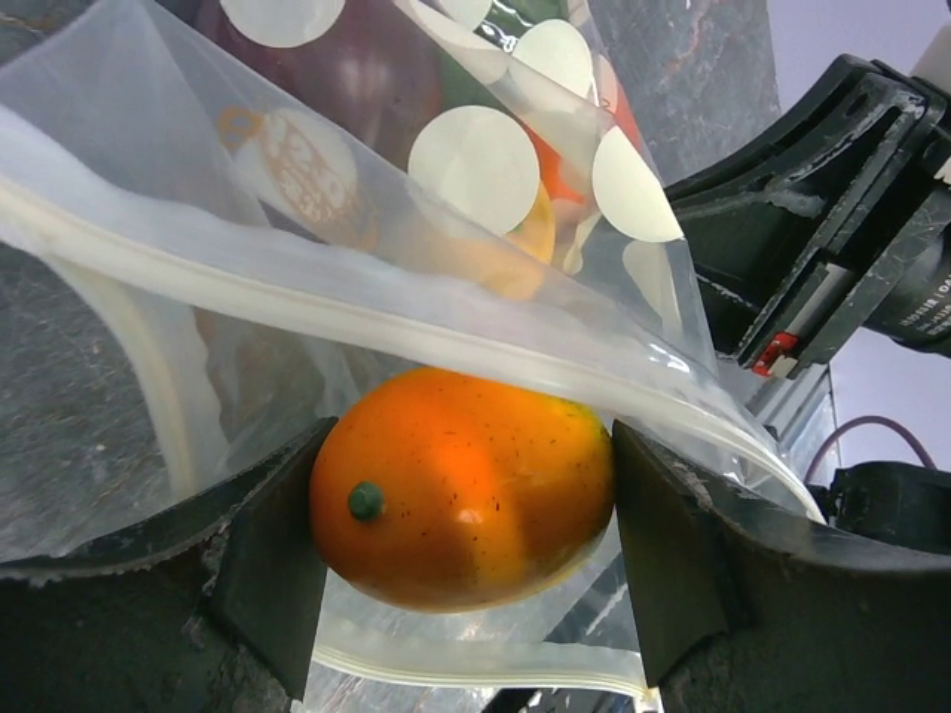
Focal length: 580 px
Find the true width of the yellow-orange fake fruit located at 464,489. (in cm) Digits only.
6.0

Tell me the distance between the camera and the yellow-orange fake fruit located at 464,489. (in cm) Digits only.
10.4

